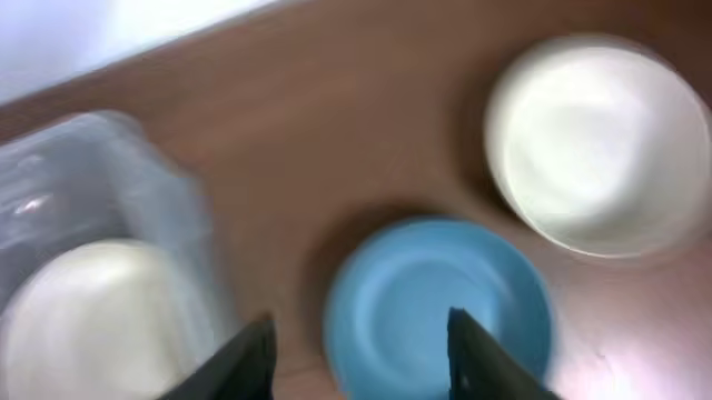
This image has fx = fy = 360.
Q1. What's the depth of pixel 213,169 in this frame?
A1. 39.1 centimeters.

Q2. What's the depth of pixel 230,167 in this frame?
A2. 39.1 centimeters.

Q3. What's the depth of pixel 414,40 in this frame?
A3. 39.9 centimeters.

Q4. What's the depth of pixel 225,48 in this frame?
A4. 40.8 centimeters.

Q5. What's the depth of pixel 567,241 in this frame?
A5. 34.7 centimeters.

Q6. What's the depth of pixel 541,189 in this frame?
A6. 37.2 centimeters.

